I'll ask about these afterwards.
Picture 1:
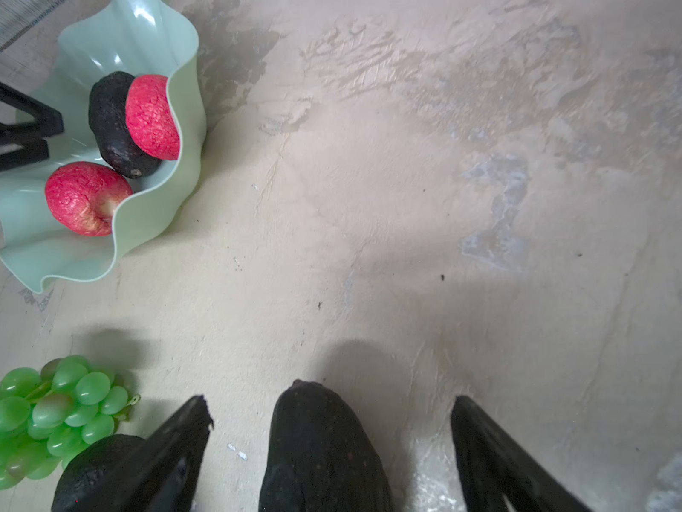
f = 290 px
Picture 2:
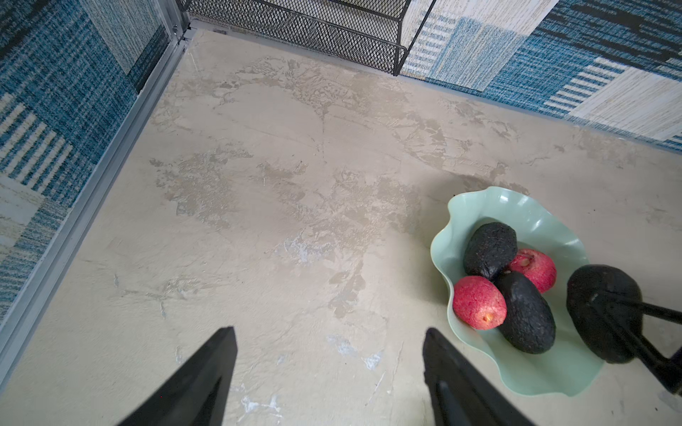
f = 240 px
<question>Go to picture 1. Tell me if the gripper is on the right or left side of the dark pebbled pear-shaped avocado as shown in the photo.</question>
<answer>Right</answer>
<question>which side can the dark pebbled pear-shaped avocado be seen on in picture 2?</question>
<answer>Right</answer>
